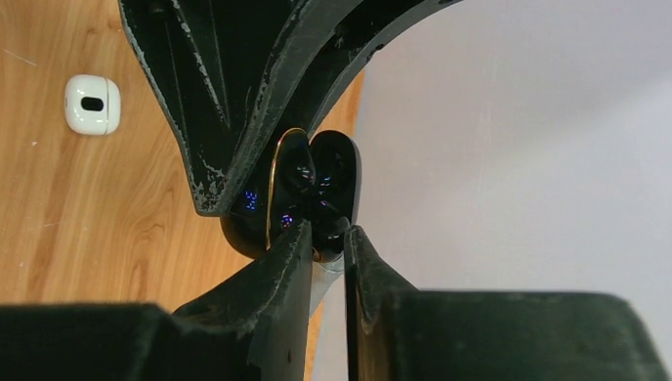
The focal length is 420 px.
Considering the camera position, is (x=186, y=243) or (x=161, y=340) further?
(x=186, y=243)

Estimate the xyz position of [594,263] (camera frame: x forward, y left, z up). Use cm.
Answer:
(51.3, -32.1, -9.1)

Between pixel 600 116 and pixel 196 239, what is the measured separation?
0.54 meters

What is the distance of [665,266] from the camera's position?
1.552ft

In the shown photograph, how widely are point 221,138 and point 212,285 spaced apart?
426 millimetres

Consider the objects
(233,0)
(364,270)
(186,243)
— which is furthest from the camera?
(186,243)

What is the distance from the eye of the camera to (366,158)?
0.73 m

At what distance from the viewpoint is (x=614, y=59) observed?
53.7 centimetres

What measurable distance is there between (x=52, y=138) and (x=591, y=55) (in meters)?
0.64

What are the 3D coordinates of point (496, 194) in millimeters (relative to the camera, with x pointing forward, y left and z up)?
(595, -230, -6)

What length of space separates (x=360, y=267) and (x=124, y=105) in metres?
0.40

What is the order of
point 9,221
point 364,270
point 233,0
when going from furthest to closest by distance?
point 9,221
point 233,0
point 364,270

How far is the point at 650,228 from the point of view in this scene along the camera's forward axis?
1.599 ft

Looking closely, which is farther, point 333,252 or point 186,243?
point 186,243

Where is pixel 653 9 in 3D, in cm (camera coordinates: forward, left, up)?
(52.2, -41.0, 23.4)

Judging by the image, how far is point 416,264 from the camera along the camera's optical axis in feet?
2.12

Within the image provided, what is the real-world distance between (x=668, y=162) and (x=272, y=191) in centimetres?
54.1

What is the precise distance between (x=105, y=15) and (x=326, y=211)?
37.2 cm

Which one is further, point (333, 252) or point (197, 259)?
point (197, 259)

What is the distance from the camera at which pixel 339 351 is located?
0.69m

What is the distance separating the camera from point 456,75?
2.177 ft

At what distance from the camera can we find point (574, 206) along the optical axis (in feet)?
1.76

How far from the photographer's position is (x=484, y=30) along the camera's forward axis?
2.131 ft
